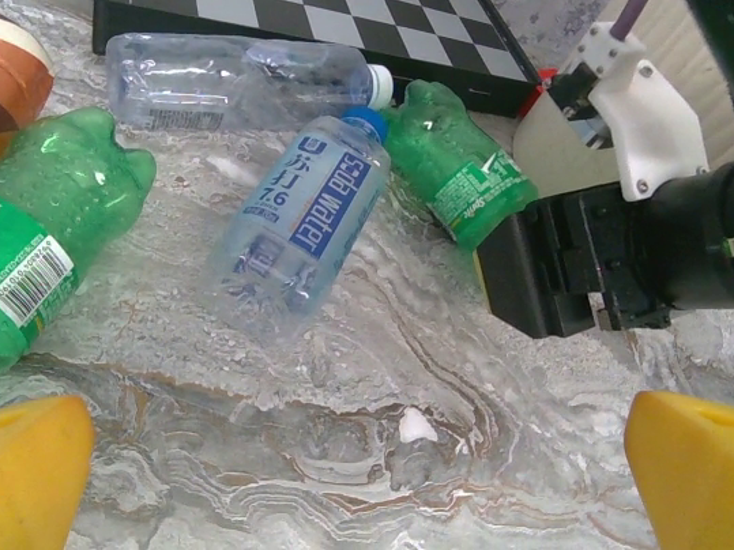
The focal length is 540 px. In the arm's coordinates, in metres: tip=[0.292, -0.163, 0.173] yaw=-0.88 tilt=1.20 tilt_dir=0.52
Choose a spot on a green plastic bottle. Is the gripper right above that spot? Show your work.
Green plastic bottle: at (4, 243)
Where the gripper would land: below the image
Gap right in the image: about -0.092 m
Gap up in the image: about 0.081 m
Image right, in the arm's axes = (cos(yaw), sin(yaw)) = (cos(-0.88), sin(-0.88)) = (0.637, -0.771)
Image up, in the arm's axes = (-sin(yaw), cos(yaw)) = (0.771, 0.637)
Move = gap right * image right + gap up * image up = -0.092 * (0.637, -0.771) + 0.081 * (0.771, 0.637) = (0.004, 0.123) m
Goal = tip + move = (0.292, -0.163) + (0.004, 0.123) = (0.296, -0.040) m
Length of the move = sqrt(0.004^2 + 0.123^2) = 0.123 m
Lined up (within 0.02 m)? 0.123 >= 0.02, so no
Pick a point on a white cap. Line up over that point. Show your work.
White cap: at (383, 81)
Where the gripper would land: below the image
Gap right in the image: about 0.064 m
Gap up in the image: about 0.280 m
Image right, in the arm's axes = (cos(yaw), sin(yaw)) = (cos(-0.88), sin(-0.88)) = (0.637, -0.771)
Image up, in the arm's axes = (-sin(yaw), cos(yaw)) = (0.771, 0.637)
Move = gap right * image right + gap up * image up = 0.064 * (0.637, -0.771) + 0.280 * (0.771, 0.637) = (0.257, 0.129) m
Goal = tip + move = (0.292, -0.163) + (0.257, 0.129) = (0.549, -0.034) m
Length of the move = sqrt(0.257^2 + 0.129^2) = 0.288 m
Already lined up (within 0.02 m)? 0.288 >= 0.02, so no
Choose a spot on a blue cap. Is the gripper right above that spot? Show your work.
Blue cap: at (361, 113)
Where the gripper would land: below the image
Gap right in the image: about 0.050 m
Gap up in the image: about 0.241 m
Image right, in the arm's axes = (cos(yaw), sin(yaw)) = (cos(-0.88), sin(-0.88)) = (0.637, -0.771)
Image up, in the arm's axes = (-sin(yaw), cos(yaw)) = (0.771, 0.637)
Move = gap right * image right + gap up * image up = 0.050 * (0.637, -0.771) + 0.241 * (0.771, 0.637) = (0.218, 0.115) m
Goal = tip + move = (0.292, -0.163) + (0.218, 0.115) = (0.510, -0.048) m
Length of the move = sqrt(0.218^2 + 0.115^2) = 0.246 m
Lined up (within 0.02 m)? 0.246 >= 0.02, so no
